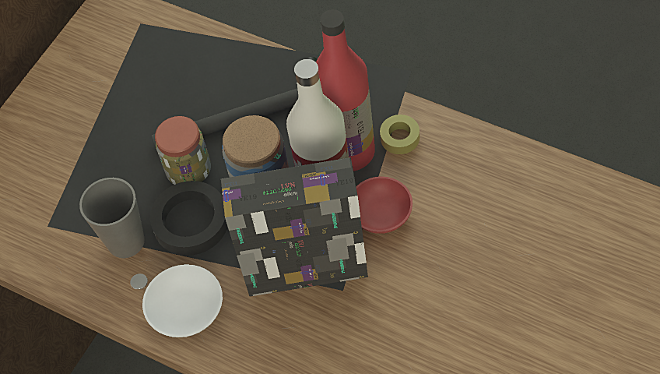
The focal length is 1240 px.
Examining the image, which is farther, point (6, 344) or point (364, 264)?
point (6, 344)

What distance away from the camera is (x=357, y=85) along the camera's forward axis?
1655 millimetres

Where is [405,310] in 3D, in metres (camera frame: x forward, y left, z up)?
(1.685, -0.103, -0.167)

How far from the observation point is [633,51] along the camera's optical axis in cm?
293.4

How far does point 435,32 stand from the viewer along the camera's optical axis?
9.897ft

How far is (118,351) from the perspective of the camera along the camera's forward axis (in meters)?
2.63

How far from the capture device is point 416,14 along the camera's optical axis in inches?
120.13

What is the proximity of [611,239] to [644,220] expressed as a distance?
55 mm

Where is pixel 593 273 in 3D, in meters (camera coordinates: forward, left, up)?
(1.691, -0.359, -0.117)

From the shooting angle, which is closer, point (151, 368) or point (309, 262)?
point (309, 262)

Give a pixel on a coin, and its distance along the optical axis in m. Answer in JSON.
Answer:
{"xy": [138, 281], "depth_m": 1.743}

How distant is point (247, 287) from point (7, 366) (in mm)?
865

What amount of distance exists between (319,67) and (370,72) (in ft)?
0.88

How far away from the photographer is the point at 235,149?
1687 mm

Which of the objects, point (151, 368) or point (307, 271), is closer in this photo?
point (307, 271)

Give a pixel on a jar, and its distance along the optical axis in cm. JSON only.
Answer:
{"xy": [182, 150], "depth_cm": 174.3}

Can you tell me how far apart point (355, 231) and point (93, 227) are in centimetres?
36.3

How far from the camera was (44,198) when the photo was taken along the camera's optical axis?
1.83m

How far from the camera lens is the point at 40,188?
1843mm
